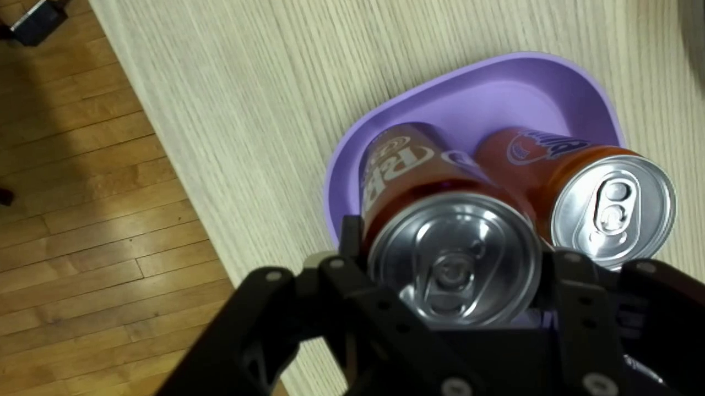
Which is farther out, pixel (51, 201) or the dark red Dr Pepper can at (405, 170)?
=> pixel (51, 201)
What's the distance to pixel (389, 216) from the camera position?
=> ~12.8 cm
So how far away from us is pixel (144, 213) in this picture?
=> ~102.7 cm
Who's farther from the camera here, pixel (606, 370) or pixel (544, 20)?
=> pixel (544, 20)
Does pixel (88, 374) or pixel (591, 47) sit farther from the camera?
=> pixel (88, 374)
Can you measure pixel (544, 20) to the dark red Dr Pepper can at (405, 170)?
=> ~17.7 cm
